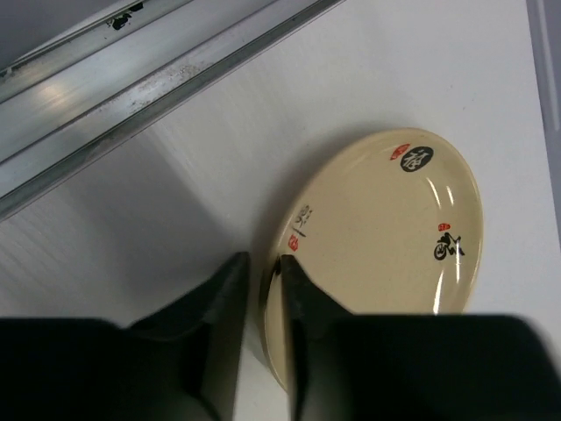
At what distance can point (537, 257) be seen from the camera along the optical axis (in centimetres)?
30.0

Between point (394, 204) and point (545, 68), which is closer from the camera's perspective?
point (394, 204)

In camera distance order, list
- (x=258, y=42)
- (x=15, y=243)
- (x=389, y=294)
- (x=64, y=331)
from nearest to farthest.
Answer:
(x=64, y=331)
(x=15, y=243)
(x=258, y=42)
(x=389, y=294)

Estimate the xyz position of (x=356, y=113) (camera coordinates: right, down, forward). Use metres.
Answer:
(0.039, -0.051, 0.170)

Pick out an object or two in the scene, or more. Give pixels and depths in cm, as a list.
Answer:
- cream plate (386, 228): 17.1 cm
- aluminium rail (132, 97): 12.2 cm

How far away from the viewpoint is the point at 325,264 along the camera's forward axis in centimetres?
15.9

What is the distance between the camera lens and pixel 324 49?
0.154 m

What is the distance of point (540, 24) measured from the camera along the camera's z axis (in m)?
0.237

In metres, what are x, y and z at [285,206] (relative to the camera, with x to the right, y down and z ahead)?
(0.004, -0.004, 0.154)

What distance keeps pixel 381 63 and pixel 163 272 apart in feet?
0.473

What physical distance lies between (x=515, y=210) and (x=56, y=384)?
31.2cm

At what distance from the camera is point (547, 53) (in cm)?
24.9

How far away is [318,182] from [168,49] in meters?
0.077

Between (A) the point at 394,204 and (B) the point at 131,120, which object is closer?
(B) the point at 131,120

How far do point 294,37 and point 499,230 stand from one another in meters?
0.215

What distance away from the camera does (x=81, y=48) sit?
11.1 centimetres

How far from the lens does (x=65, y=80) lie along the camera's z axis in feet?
0.363

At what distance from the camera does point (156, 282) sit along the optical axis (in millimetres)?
135
